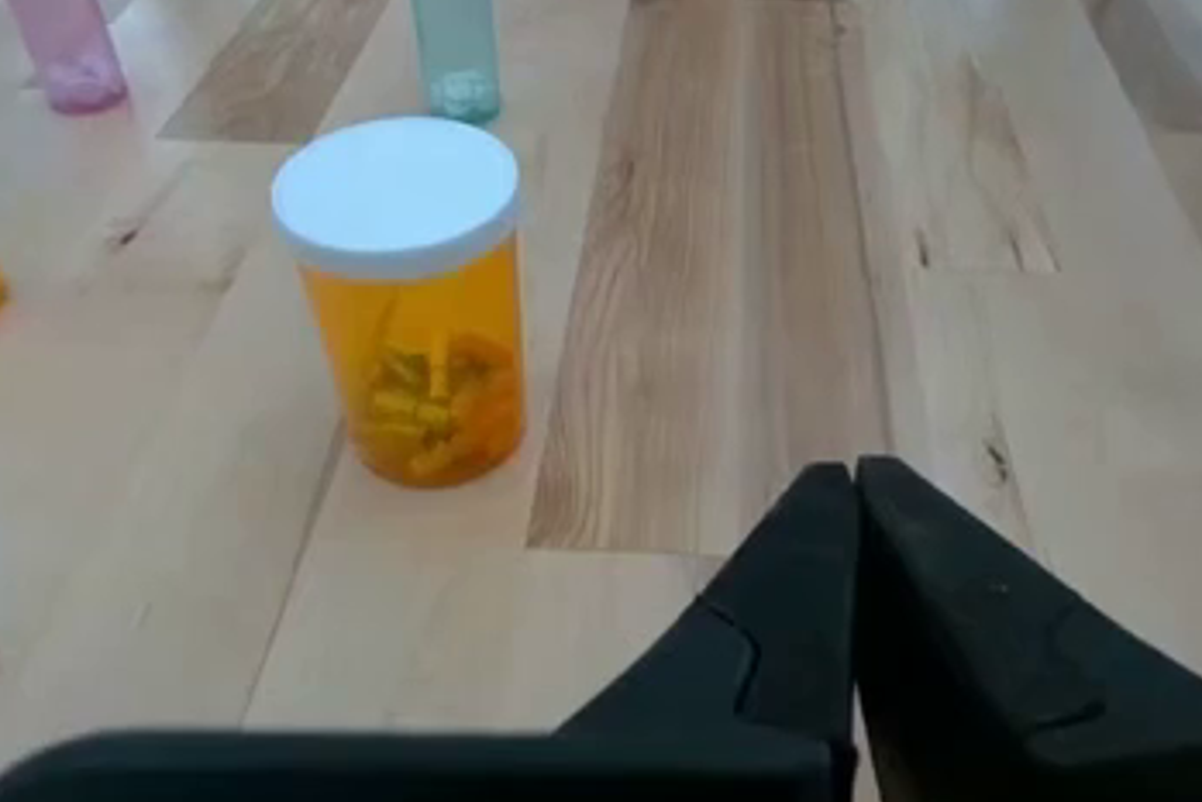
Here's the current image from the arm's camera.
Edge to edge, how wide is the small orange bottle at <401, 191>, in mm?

That'd be about 38 millimeters.

